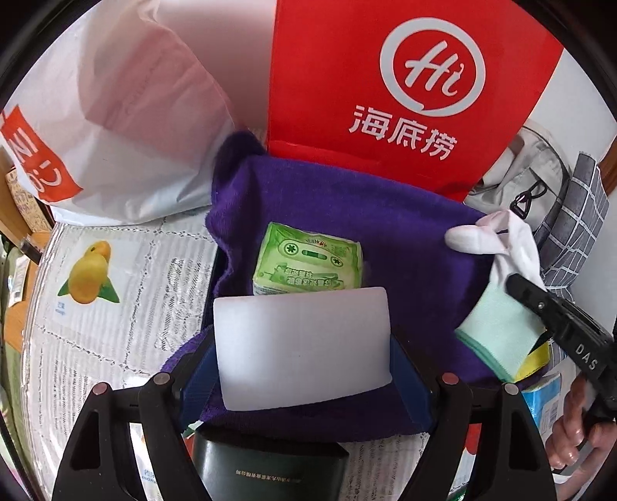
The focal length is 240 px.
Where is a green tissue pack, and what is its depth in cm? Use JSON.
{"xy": [308, 265], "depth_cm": 15.7}
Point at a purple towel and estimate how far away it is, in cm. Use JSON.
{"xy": [405, 238], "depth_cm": 21.8}
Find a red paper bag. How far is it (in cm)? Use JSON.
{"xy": [385, 77], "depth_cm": 11.9}
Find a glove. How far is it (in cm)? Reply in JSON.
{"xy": [505, 246], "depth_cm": 13.4}
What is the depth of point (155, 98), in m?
0.093
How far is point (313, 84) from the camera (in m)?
0.133
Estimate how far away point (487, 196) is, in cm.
23.1
